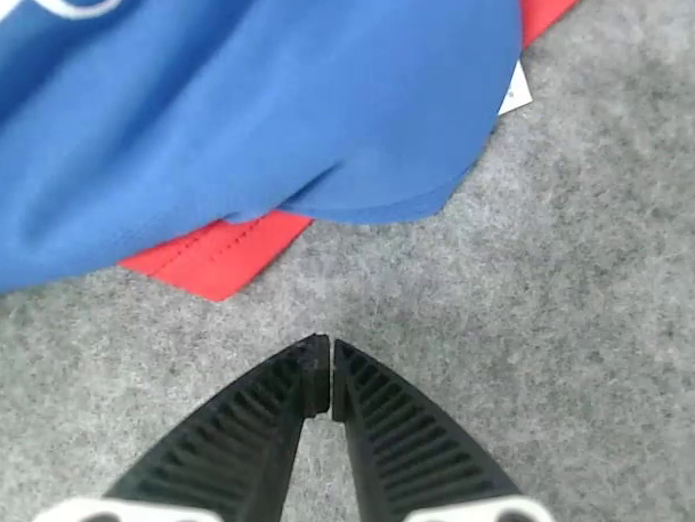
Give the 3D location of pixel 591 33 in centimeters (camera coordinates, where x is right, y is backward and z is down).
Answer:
(6.9, -14.4, -6.4)

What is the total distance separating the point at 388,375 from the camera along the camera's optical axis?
11.4cm

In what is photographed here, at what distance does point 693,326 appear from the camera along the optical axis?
13.3 cm

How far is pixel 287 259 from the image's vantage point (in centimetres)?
14.3

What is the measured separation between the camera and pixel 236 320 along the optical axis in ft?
0.467

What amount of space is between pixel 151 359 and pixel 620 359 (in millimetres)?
126

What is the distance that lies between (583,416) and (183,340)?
0.109 m

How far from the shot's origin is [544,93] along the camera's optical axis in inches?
5.62

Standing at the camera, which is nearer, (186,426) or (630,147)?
(186,426)

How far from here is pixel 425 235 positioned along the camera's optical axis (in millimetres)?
141

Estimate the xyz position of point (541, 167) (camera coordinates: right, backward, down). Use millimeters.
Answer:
(53, -141, -26)

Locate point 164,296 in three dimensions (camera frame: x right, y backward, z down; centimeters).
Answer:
(-5.1, -14.5, 1.0)

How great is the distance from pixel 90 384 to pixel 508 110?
0.452 ft

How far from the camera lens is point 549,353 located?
13.5cm

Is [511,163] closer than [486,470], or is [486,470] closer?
[486,470]

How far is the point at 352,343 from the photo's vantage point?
0.139m

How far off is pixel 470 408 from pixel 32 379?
0.394 ft

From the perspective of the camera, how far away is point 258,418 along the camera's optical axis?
0.098m

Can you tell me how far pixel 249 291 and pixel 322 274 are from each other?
21 millimetres

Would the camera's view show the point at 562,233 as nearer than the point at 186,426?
No

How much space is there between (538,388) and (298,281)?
0.070 m
